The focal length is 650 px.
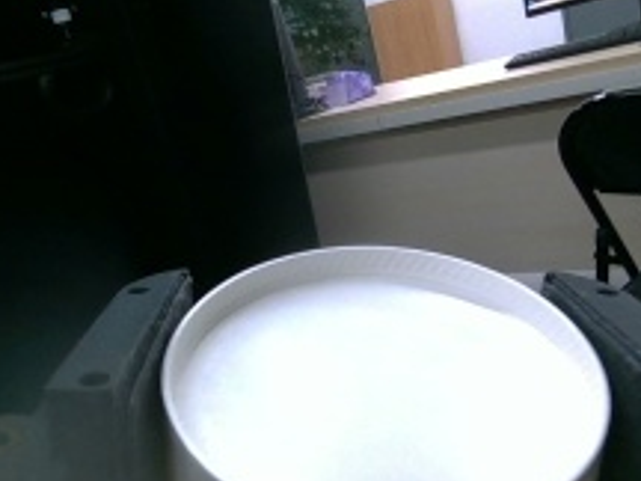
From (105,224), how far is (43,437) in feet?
5.243

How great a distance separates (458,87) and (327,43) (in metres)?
3.084

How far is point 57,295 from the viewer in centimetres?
145.0

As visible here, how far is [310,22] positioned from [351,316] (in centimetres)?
461.6

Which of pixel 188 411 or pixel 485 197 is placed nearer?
pixel 188 411

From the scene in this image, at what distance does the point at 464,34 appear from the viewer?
4487mm

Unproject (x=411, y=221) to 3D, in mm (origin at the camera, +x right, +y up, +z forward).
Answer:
(246, 50, 1780)

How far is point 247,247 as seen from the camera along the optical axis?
5.261 feet

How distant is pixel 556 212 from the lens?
1582 mm

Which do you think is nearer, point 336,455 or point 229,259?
point 336,455

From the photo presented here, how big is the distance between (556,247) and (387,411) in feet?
5.378

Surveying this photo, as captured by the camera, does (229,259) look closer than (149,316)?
No

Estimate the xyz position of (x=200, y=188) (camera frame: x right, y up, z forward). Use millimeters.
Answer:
(-300, 127, 1610)

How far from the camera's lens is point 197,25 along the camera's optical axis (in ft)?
4.882

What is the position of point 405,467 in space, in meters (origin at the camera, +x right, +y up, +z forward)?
(0.010, -0.026, 0.072)

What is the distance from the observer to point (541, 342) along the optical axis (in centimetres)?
8.8

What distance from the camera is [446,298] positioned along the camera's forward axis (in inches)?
3.93

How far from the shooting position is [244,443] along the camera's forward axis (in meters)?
0.074

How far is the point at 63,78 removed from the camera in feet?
4.995

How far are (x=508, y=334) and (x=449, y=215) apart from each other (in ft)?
5.455
